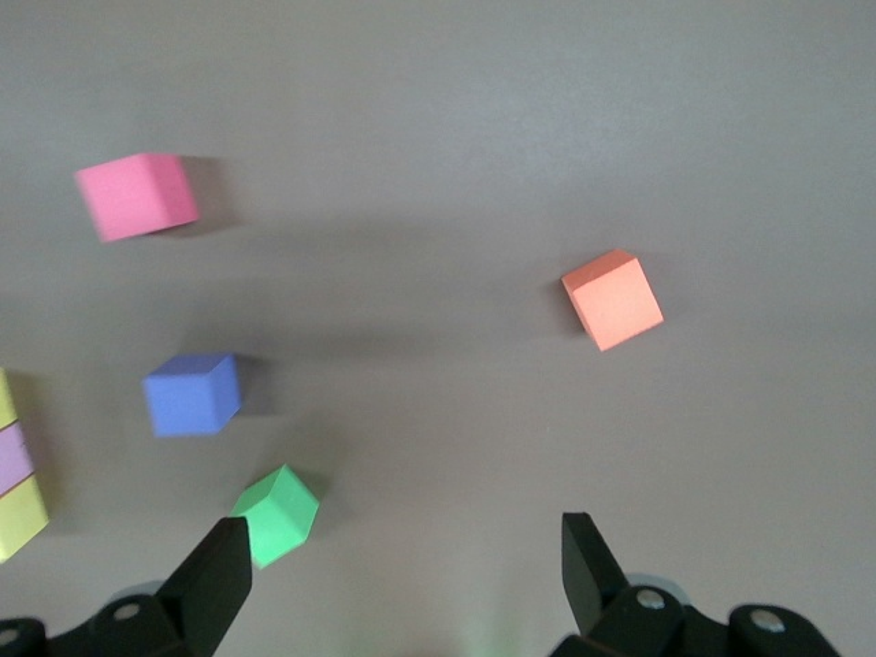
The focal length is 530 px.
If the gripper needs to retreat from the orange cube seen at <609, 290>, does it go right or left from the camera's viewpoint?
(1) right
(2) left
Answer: 2
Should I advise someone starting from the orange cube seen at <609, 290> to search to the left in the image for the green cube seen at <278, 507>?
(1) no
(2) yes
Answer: 2
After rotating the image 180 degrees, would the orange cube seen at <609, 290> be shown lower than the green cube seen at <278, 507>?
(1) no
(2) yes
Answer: 2
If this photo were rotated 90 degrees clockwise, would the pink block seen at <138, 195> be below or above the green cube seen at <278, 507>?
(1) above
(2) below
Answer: 1
